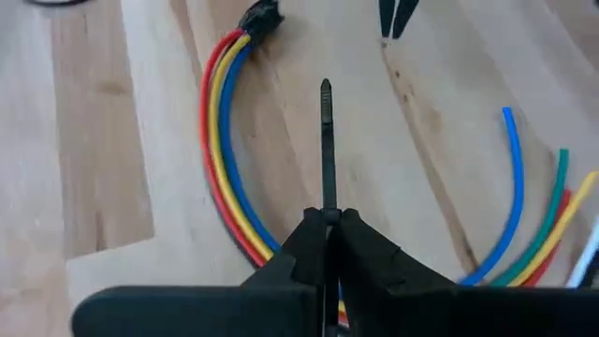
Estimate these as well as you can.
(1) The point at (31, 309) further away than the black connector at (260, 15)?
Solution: no
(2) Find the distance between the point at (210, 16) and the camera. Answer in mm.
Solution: 218 mm.
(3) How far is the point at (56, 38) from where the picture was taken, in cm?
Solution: About 19.4 cm from the camera.
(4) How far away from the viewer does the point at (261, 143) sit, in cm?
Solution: Roughly 18.9 cm from the viewpoint.
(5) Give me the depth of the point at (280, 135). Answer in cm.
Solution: Somewhere near 19.3 cm.
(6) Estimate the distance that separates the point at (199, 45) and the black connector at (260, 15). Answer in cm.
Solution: Estimated: 4.7 cm.
